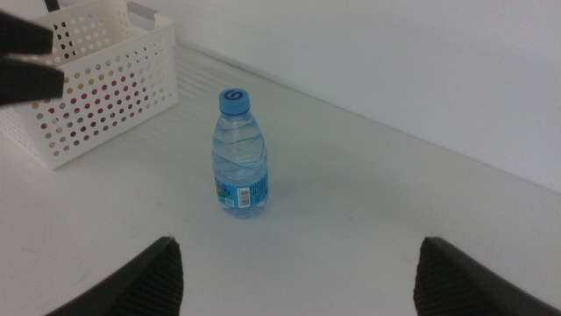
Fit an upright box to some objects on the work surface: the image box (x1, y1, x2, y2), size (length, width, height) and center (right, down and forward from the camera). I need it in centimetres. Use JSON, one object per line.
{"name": "clear plastic water bottle", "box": [212, 89, 268, 218], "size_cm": [4.9, 4.4, 17.3], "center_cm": [-4.5, 1.2, 45.2]}

